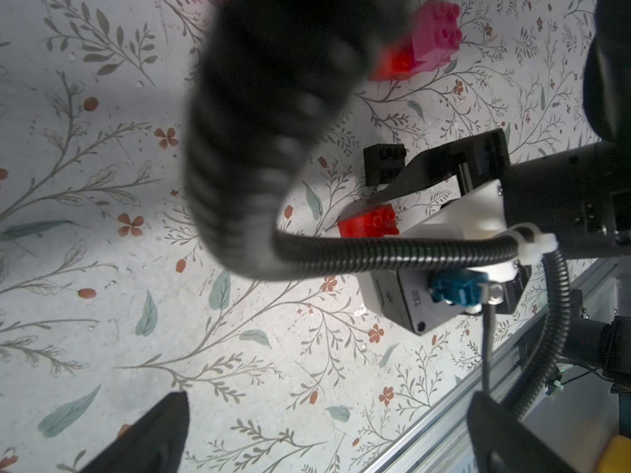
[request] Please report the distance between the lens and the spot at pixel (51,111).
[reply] 15.8 cm
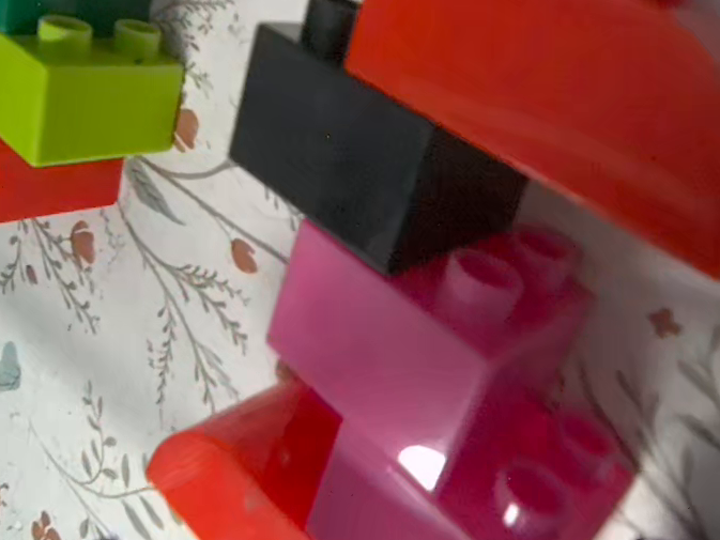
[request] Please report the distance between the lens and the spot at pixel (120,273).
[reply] 18.3 cm
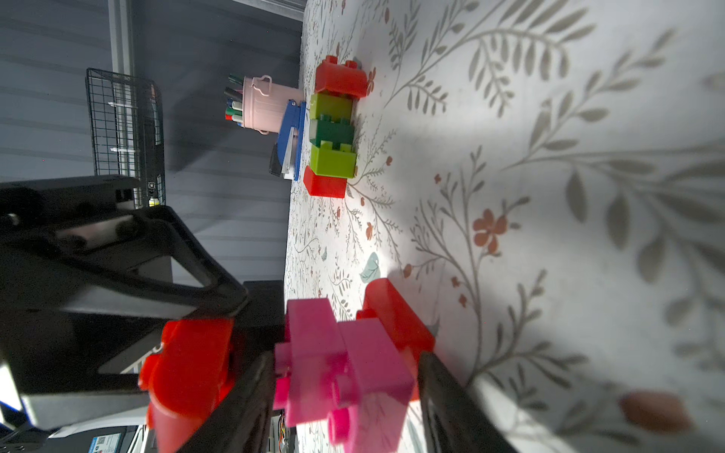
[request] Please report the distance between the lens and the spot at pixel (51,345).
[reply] 10.2 cm
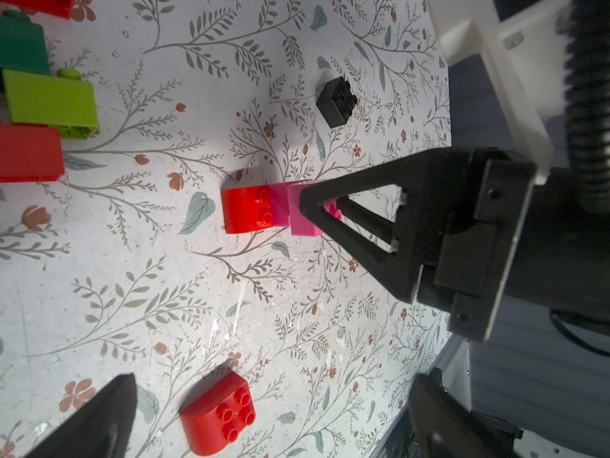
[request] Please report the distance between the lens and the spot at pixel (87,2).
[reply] 14.0 cm
